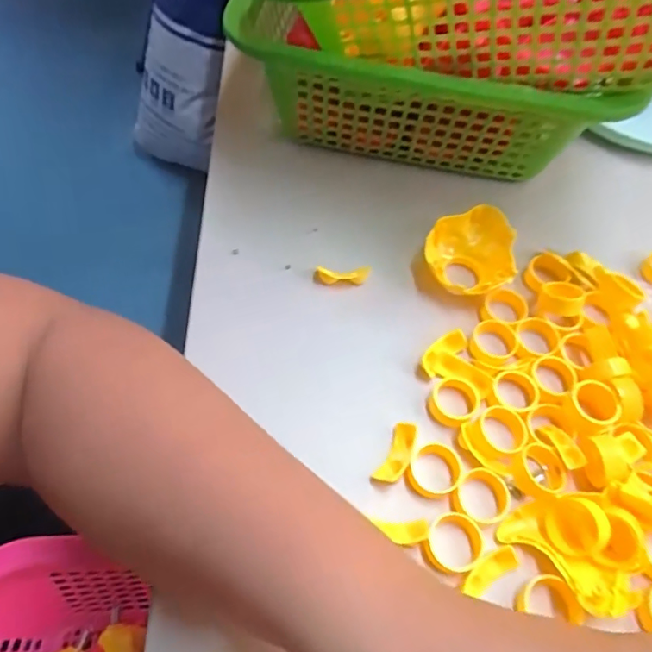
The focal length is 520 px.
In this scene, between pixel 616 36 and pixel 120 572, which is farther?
pixel 120 572

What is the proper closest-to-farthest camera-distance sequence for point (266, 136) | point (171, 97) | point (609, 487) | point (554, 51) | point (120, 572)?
point (609, 487) < point (554, 51) < point (120, 572) < point (266, 136) < point (171, 97)

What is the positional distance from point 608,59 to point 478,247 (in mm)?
119

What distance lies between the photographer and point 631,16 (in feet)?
0.806

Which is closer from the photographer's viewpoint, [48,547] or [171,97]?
[48,547]

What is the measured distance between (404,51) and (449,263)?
12.6 cm

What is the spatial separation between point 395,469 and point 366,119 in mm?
226

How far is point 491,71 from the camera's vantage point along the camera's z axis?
29.3 centimetres

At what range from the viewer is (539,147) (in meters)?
0.349

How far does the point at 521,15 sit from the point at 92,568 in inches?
14.75

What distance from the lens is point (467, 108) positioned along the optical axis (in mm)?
316

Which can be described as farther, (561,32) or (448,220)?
(448,220)

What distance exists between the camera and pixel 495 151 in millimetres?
353

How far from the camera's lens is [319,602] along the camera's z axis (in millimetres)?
144

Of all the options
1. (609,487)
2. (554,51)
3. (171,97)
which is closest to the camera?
(609,487)

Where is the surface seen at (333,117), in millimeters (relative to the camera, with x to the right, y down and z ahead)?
(5, -140, 350)

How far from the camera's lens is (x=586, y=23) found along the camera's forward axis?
253mm

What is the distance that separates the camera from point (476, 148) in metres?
0.348

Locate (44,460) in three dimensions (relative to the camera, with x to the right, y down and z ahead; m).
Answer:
(-0.114, 0.054, 0.211)

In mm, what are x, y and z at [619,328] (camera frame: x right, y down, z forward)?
(171, 1, 303)

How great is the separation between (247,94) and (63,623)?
0.404 metres

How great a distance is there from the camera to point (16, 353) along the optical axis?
0.220 m

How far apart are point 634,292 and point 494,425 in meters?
0.125
